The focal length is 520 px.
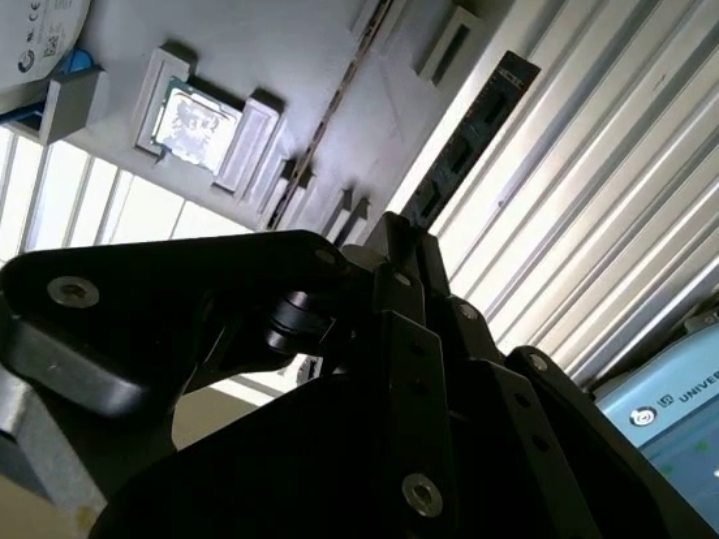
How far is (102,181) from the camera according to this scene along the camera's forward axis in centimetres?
29.6

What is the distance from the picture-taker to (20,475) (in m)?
0.079

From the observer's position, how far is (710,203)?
0.291m

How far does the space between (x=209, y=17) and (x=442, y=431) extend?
0.239m

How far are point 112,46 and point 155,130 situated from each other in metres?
0.043

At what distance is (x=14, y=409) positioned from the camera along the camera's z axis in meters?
0.073

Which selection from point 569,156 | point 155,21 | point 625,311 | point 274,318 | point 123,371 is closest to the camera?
point 123,371

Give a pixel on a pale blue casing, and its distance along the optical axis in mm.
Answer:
(713, 413), 328 mm

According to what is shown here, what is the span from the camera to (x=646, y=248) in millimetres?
307

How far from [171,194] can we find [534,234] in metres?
0.214

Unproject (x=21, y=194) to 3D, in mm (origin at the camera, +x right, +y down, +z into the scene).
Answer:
(-195, -43, 302)

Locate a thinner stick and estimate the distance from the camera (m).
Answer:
[344, 80], 0.257 m

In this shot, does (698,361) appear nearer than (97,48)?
No

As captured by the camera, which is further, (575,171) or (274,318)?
(575,171)

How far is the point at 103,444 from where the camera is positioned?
0.067 meters

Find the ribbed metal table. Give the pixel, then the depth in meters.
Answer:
[642,139], 0.273 meters

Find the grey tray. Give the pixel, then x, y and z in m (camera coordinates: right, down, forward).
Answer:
[276, 22], at (-0.039, -0.118, 0.246)

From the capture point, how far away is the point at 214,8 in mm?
244

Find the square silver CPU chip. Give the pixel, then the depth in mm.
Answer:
[197,126], 261 mm

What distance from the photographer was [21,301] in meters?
0.069

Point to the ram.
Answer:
(465, 147)

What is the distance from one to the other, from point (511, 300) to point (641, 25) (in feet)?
0.551

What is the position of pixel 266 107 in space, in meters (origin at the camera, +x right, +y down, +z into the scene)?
(-0.046, -0.080, 0.256)
